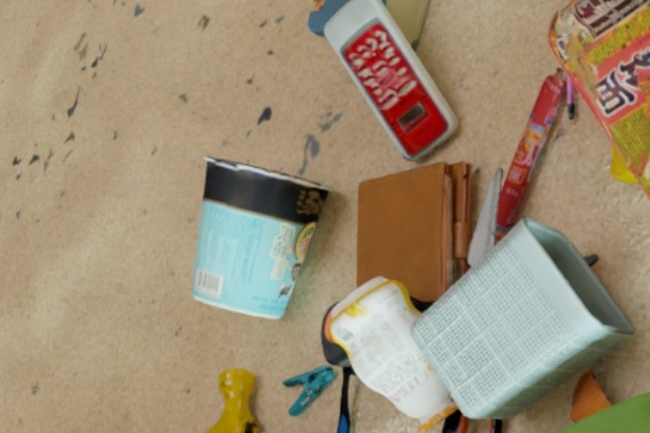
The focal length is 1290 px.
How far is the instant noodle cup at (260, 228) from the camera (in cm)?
107.9
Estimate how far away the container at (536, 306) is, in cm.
85.4
